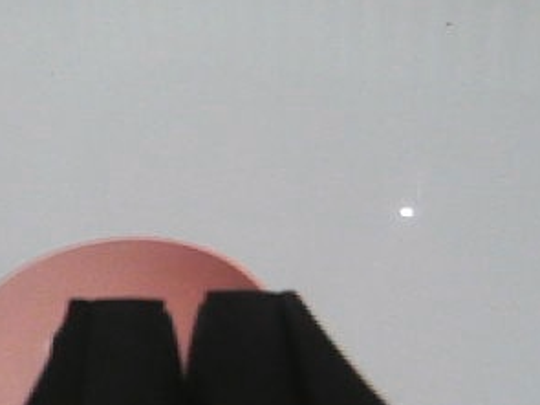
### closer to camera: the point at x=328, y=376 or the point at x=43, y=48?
The point at x=328, y=376

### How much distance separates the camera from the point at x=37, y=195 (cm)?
~53.6 centimeters

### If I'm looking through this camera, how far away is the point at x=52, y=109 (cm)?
~61.8 centimeters

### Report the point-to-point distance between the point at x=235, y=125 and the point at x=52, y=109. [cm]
~13.1 centimeters

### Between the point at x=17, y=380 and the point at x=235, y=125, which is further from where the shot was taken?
The point at x=235, y=125

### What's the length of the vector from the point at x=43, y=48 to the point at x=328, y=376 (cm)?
~64.2 centimeters

